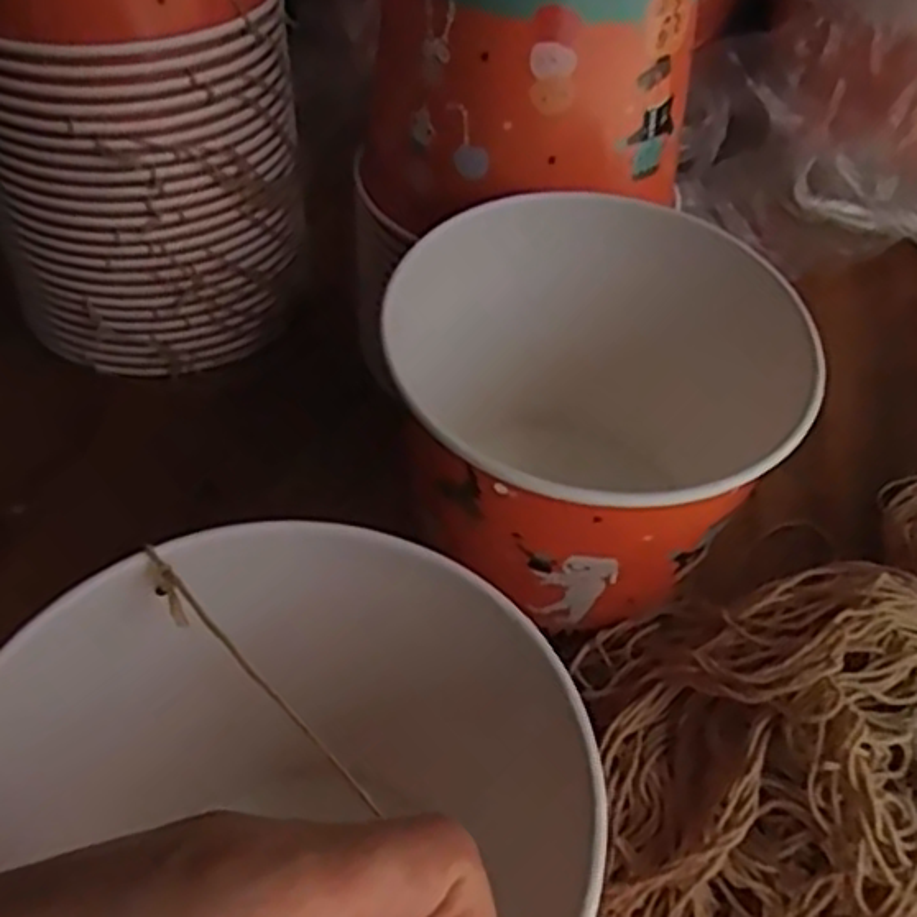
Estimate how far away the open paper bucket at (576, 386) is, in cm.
38.8
